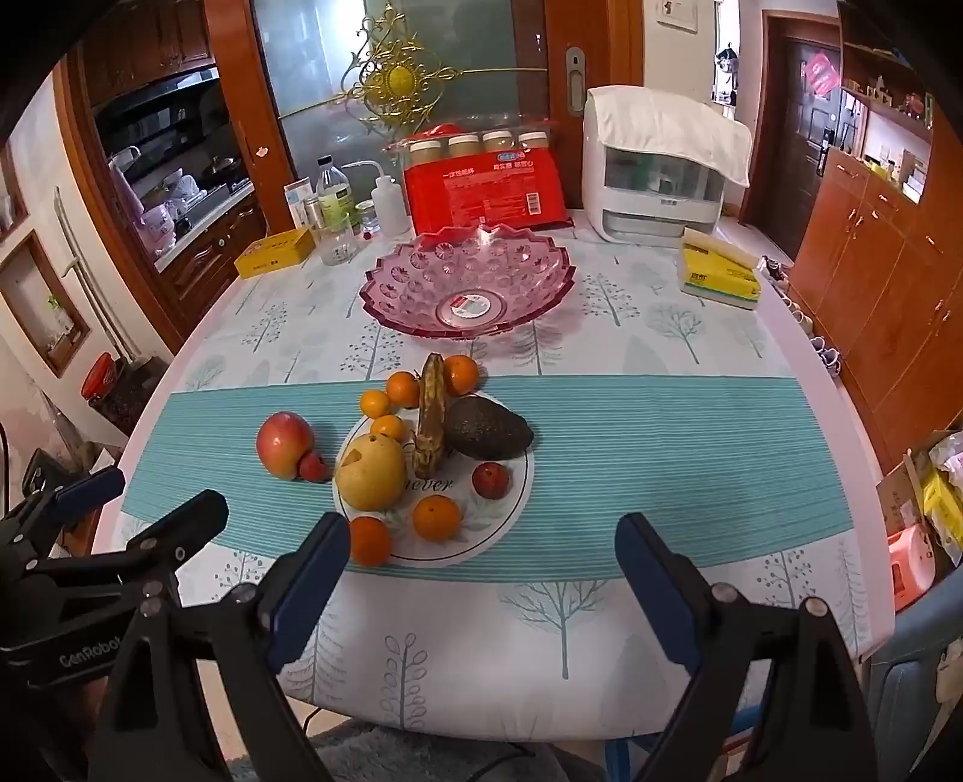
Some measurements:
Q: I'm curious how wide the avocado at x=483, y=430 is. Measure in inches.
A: 2.1 inches
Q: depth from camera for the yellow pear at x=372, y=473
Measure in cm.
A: 29.9 centimeters
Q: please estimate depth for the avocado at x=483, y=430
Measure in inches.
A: 12.9 inches
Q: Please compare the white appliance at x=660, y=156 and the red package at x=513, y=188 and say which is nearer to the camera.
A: The white appliance
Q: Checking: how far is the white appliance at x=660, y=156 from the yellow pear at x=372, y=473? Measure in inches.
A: 25.0 inches
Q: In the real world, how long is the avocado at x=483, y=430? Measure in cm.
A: 8.0 centimeters
